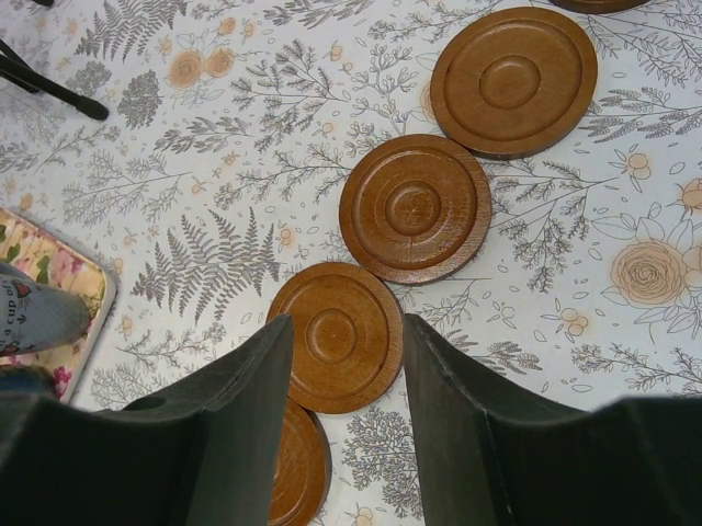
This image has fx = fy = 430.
(1) Judging by the image, how wide do you think the coaster seen at (x=415, y=208) is? Use cm. Leave out the unit.
Solution: 10.8
(2) Where along the depth axis is the coaster seen at (x=415, y=208), counting from the camera? Use cm. Leave out the unit.
Solution: 30.9
